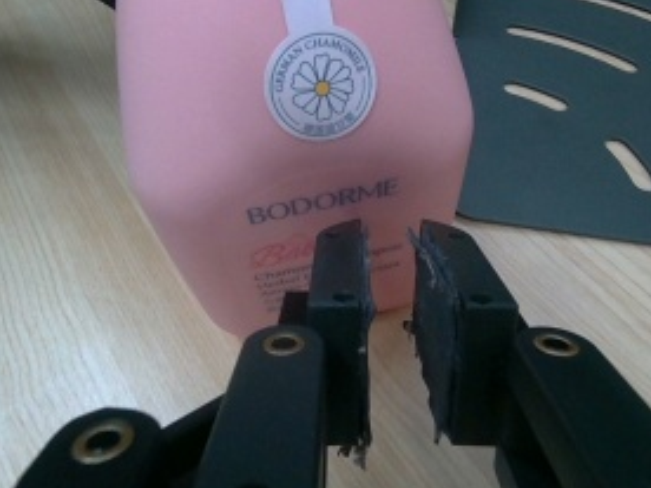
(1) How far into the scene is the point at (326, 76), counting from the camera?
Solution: 80 millimeters
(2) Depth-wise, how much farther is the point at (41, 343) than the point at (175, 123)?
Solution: 70 millimeters
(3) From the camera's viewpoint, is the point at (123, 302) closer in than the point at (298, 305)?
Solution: Nope
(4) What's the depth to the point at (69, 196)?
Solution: 186 millimeters
